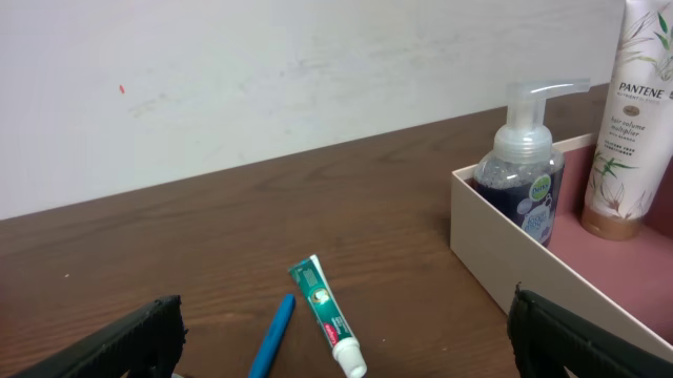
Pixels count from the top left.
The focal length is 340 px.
How far left or right of the fingertips is the shampoo bottle at x=519, y=169? Tell me briefly. -> 14.1 centimetres right to line up with the shampoo bottle at x=519, y=169.
How far left/right must the TCP travel to sit in line with the tube at x=307, y=273? Tell me briefly. -> About 3.1 centimetres left, I think.
How far forward of the tool tip is the tube at x=307, y=273, along the tool axis? Tell me briefly. -> That'd be 19.6 centimetres.
Determine the axial distance between the fingertips and the shampoo bottle at x=519, y=169. Tell me briefly. -> Roughly 17.4 centimetres.
